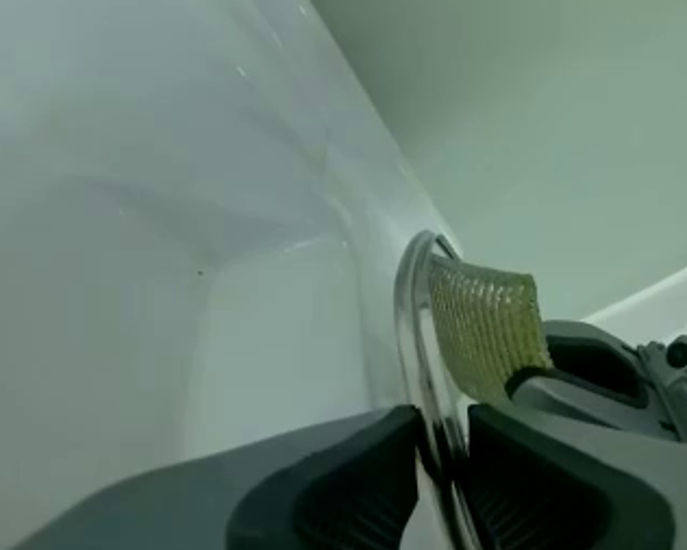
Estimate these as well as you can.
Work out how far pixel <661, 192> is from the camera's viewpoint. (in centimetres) Pixel <661, 192> sits about 54 centimetres away.
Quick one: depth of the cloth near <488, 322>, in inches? Roughly 5 inches from the viewpoint.
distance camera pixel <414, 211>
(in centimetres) The camera is 40 centimetres from pixel <414, 211>.
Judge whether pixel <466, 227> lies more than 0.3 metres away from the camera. yes
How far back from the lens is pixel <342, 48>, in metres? I'd say 0.39 metres.
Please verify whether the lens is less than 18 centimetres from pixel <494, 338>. yes
